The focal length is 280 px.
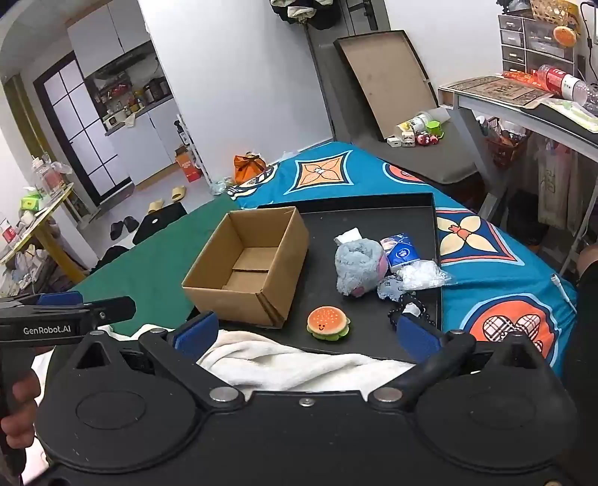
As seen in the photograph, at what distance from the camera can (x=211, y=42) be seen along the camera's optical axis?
3.939 ft

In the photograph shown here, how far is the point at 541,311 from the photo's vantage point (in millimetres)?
296

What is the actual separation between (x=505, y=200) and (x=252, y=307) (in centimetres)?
81.1

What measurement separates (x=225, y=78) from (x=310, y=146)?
74.8 centimetres

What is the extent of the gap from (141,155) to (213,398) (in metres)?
2.927

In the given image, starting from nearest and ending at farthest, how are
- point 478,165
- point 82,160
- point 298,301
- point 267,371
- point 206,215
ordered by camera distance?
point 267,371 < point 298,301 < point 478,165 < point 206,215 < point 82,160

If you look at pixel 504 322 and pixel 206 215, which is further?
pixel 206 215

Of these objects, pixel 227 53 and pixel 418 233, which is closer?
pixel 418 233

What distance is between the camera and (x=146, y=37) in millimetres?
1750

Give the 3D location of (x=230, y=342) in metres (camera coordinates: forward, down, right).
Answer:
(0.342, 0.125, -0.100)

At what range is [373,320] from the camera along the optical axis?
15.34 inches

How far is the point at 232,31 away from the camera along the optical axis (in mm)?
1205

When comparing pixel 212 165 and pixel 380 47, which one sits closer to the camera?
pixel 380 47

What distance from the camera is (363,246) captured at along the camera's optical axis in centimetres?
42.1

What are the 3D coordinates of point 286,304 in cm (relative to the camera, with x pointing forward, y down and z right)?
(41.7, 8.8, -3.2)

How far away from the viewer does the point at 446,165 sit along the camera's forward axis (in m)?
0.670

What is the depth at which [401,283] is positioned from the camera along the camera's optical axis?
1.321 ft

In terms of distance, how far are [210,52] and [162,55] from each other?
0.935 ft

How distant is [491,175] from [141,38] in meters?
2.959

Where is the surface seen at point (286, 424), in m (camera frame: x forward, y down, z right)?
(0.049, 0.036, -0.004)

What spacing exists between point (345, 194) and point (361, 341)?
0.380 m

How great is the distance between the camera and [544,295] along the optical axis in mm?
308

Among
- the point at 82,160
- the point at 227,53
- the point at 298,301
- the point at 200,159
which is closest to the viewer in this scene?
the point at 298,301
